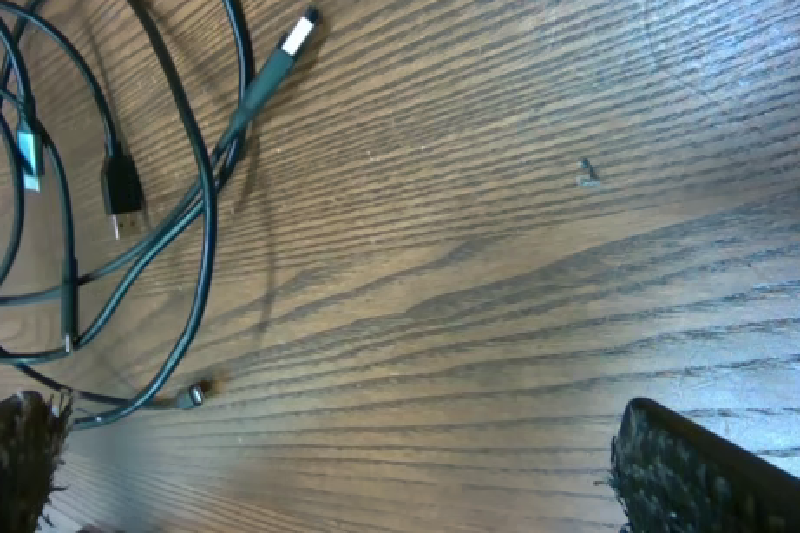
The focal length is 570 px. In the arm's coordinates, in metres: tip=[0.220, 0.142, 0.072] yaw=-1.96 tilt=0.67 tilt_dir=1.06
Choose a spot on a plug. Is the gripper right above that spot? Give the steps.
Plug: at (120, 184)
Spot straight below the gripper: (532, 263)
Gap right in the image ≈ -0.208 m
Gap up in the image ≈ -0.016 m (measured in the arm's xy plane; from this camera angle, the point appears above the landing spot)
Image right, in the arm's axes = (cos(yaw), sin(yaw)) = (cos(-1.96), sin(-1.96)) = (-0.379, -0.925)
Image up, in the arm's axes = (-sin(yaw), cos(yaw)) = (0.925, -0.379)
Move = gap right × image right + gap up × image up = -0.208 × (-0.379, -0.925) + (-0.016) × (0.925, -0.379) = (0.064, 0.198) m
Goal = tip + move = (0.220, 0.142) + (0.064, 0.198) = (0.284, 0.340) m
Length of the move = √(0.064² + 0.198²) = 0.208 m
Lined up (within 0.02 m)? 0.208 ≥ 0.02, so no
